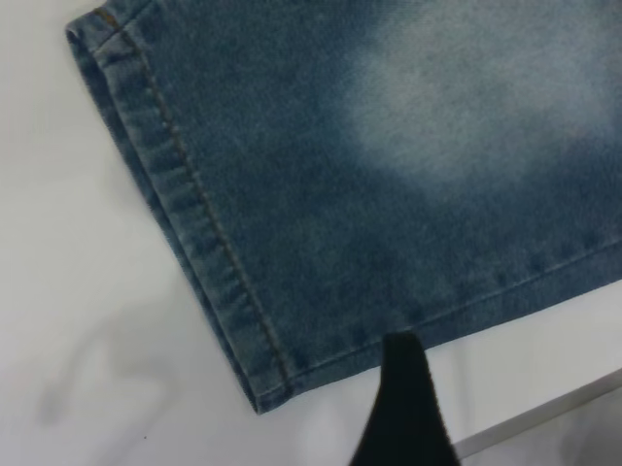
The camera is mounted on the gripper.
How far is the spot at pixel x=337, y=63 from me, looking through this camera? -> about 0.246 m
I want the one farther from the camera, the spot at pixel x=204, y=241 or the spot at pixel x=433, y=449. -> the spot at pixel x=204, y=241
Checking: how far is the spot at pixel x=517, y=438 from my camera right now? -> about 0.273 m
If I'm looking through this camera, how far away is the spot at pixel x=194, y=433? -> about 0.260 m
distance from camera to the spot at pixel x=7, y=338? -> about 0.254 m
Distance of the spot at pixel x=496, y=251 from camera < 0.45 m? True or false? -> true
